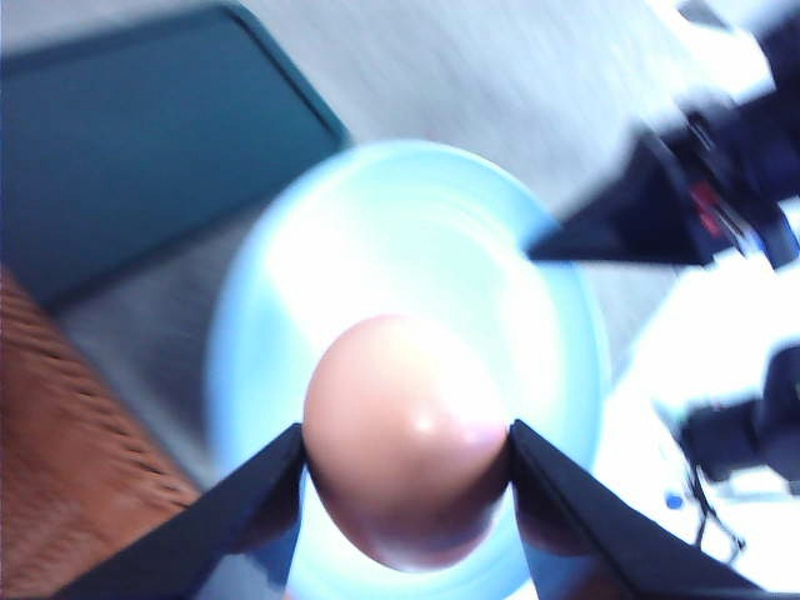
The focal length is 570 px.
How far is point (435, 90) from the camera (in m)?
0.502
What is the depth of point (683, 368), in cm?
49.6
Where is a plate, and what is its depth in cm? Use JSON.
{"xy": [415, 228], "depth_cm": 27.3}
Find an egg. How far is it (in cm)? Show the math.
Pixel: (406, 419)
Opposite edges: (405, 315), (405, 570)
Span in the image = 570 − 315 = 255 px
Physical span ≈ 5.0 cm
Distance = focal length × physical span ÷ span in the image = 570 × 5.0 ÷ 255 = 11.2 cm
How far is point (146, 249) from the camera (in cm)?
33.8
